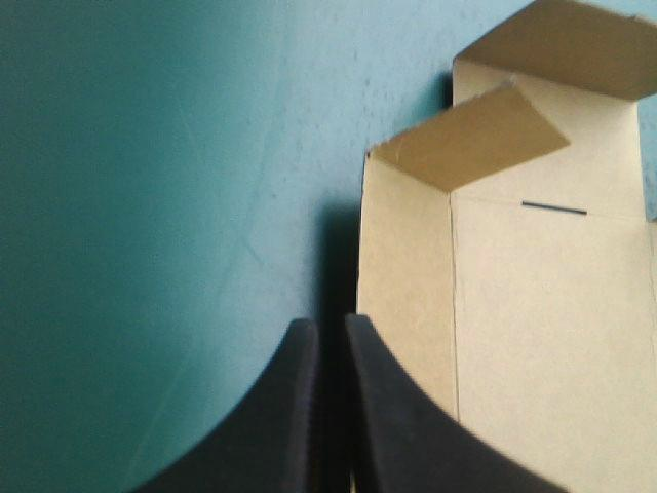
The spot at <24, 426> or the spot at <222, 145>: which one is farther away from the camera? The spot at <222, 145>
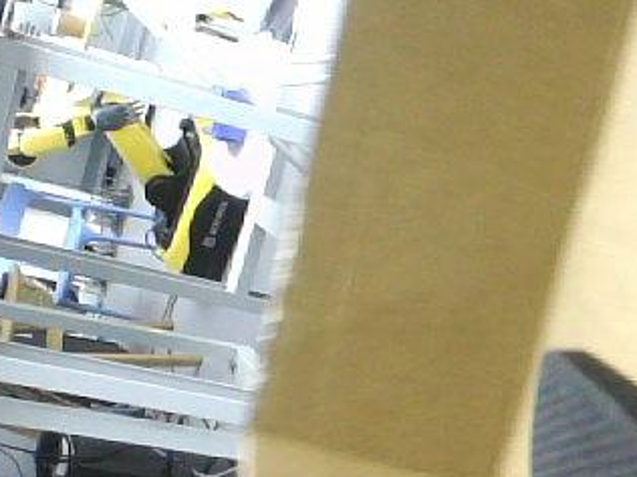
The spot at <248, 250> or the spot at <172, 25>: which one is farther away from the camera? The spot at <248, 250>
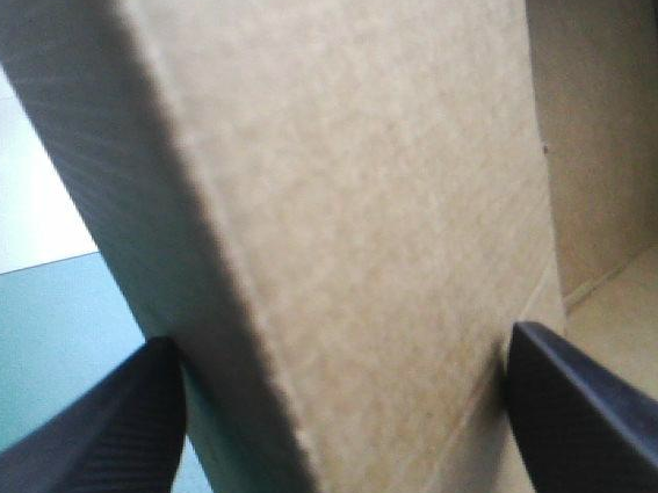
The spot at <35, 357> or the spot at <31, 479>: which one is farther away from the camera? The spot at <35, 357>
